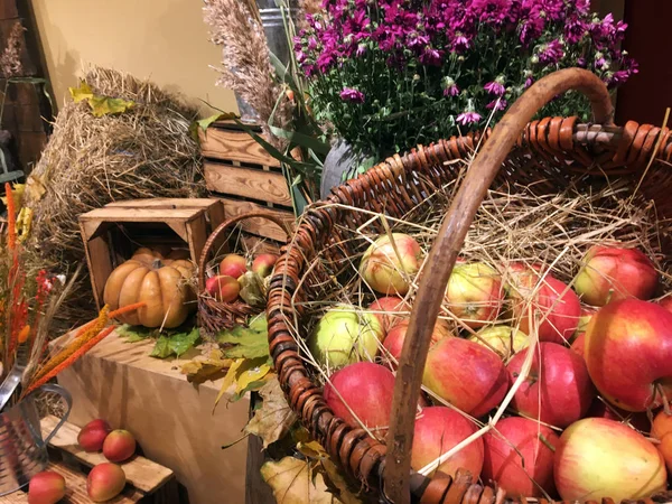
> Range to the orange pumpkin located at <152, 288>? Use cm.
About 162.8cm.
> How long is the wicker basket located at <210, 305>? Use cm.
26.7cm, roughly.
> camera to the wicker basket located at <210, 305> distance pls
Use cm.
The camera is 146.4cm from the wicker basket located at <210, 305>.
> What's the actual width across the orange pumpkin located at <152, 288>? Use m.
0.205m or so.
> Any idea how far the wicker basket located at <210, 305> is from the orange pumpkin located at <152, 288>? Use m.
Straight line: 0.233m.
